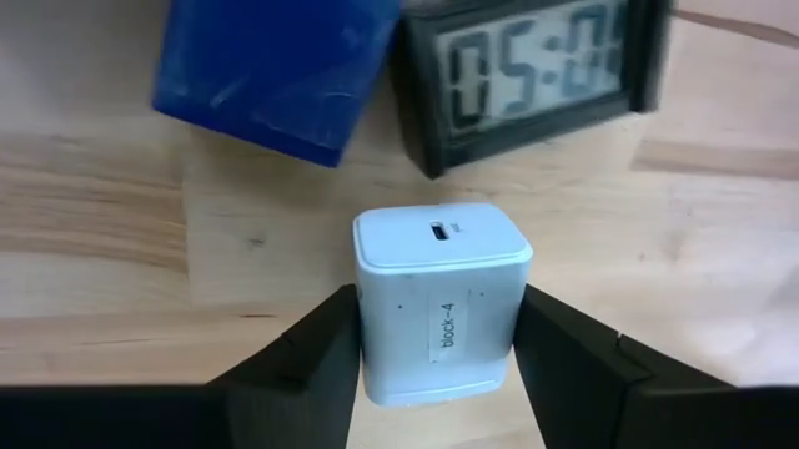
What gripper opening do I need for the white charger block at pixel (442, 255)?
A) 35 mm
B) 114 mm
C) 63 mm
A
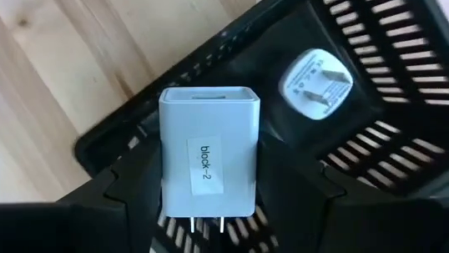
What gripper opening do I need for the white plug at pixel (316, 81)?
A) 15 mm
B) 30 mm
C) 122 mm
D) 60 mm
B
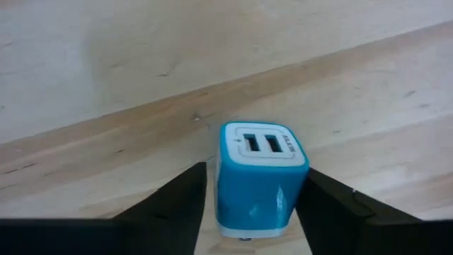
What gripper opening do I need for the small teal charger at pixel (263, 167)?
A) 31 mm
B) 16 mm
A
